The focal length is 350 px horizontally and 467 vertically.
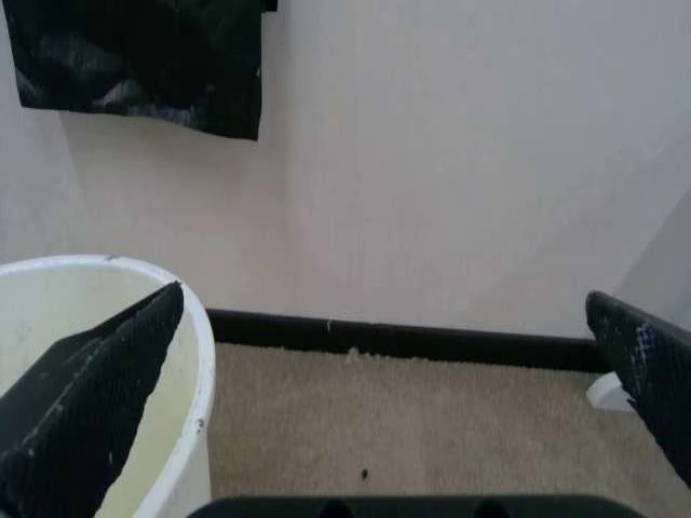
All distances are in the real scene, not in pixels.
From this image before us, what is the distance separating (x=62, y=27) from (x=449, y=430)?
649 mm

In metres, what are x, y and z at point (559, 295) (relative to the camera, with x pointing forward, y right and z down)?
(0.569, 0.356, 0.043)

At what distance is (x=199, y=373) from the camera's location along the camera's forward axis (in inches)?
8.03

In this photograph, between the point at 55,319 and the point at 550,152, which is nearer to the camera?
the point at 55,319

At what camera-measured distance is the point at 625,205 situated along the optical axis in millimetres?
508

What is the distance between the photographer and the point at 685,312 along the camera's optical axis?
569 mm

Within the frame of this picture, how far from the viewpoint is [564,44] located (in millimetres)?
437

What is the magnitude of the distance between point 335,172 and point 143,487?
364mm

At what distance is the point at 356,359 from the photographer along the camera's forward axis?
601mm

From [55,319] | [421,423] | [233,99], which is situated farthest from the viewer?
[421,423]

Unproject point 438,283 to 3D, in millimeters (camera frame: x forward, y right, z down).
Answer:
(570, 156, 28)

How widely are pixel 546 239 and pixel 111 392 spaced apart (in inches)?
23.26

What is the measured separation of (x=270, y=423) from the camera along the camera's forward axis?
509 mm

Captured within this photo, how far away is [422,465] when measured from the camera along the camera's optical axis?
47.9cm

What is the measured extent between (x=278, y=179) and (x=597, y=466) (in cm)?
56.1

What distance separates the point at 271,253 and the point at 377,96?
24.4 cm

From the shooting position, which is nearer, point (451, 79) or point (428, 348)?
point (451, 79)

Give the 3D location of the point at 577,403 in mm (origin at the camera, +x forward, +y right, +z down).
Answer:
(572, 388, 178)

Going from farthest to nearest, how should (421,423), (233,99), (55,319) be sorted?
(421,423)
(233,99)
(55,319)

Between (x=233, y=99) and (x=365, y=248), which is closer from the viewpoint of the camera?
(x=233, y=99)

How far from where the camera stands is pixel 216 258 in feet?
1.878

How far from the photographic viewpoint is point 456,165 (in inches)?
19.63

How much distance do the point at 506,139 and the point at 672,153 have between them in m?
0.230
